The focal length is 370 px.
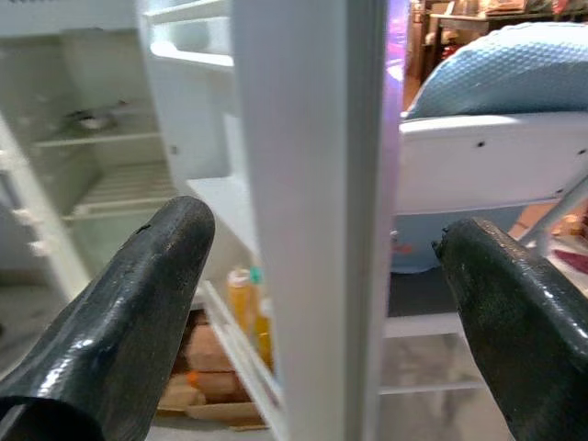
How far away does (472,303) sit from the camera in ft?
0.279

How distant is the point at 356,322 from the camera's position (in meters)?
0.380

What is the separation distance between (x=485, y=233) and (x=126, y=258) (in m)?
0.079

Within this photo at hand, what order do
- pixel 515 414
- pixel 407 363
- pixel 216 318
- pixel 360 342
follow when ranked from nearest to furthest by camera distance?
pixel 515 414 → pixel 360 342 → pixel 216 318 → pixel 407 363

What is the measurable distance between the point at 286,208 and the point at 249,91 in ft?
0.319

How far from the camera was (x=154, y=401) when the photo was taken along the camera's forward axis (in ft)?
0.228

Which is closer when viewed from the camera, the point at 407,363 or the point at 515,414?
the point at 515,414

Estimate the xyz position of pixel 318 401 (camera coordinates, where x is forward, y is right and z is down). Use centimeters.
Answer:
(44.1, 3.2, 22.4)

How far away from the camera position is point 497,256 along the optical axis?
7.7 centimetres

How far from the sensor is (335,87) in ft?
0.870

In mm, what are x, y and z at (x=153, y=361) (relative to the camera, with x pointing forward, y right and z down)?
(67, -25, 27)

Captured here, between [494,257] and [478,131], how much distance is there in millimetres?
379

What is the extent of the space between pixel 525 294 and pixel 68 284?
1014 millimetres

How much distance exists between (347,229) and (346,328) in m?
0.124

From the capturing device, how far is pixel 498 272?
0.076 meters

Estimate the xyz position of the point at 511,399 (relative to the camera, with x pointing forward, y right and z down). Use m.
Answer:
(0.071, 0.043, 0.036)

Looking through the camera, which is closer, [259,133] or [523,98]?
[259,133]

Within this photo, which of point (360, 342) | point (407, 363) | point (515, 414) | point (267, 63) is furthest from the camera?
point (407, 363)

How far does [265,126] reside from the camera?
262 mm

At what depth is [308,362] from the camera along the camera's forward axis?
0.401m

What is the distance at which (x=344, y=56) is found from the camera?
254 mm

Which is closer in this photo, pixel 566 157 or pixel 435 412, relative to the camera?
pixel 566 157

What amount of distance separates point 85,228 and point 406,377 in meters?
0.889
